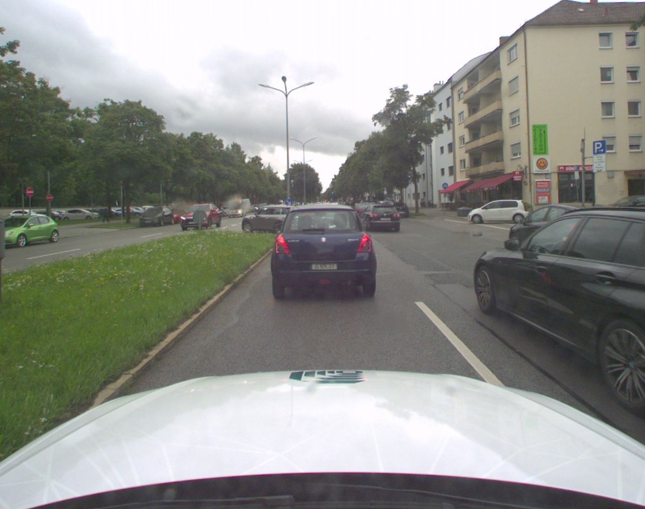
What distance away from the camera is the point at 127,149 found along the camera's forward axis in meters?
36.2

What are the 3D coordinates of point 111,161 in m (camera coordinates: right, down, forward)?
(-17.91, -7.80, 37.26)

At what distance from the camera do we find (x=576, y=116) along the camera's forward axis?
34.3 metres

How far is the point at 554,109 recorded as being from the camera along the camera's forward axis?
34192 millimetres

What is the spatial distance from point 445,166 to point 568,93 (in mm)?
24190

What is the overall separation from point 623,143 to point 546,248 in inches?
1483

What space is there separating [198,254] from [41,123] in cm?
2016

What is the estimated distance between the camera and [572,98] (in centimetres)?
3412

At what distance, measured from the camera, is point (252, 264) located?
1034 centimetres

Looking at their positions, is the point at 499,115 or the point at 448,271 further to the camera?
the point at 499,115

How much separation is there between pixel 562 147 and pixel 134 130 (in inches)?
1389

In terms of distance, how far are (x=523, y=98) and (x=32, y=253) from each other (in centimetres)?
3522

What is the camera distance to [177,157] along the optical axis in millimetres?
46059

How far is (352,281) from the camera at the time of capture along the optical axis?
276 inches

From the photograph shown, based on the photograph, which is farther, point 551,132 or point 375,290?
point 551,132

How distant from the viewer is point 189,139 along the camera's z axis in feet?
159

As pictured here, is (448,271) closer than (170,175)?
Yes

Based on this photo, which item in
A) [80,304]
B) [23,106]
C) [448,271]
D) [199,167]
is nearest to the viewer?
[80,304]

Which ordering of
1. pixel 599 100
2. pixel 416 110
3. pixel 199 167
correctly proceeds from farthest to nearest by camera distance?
1. pixel 199 167
2. pixel 416 110
3. pixel 599 100

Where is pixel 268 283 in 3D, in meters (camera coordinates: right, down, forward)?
(-1.01, 0.52, 8.52)

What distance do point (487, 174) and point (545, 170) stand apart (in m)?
9.78

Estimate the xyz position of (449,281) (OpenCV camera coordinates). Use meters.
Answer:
(2.37, 0.48, 8.50)

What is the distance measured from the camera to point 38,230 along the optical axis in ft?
70.9
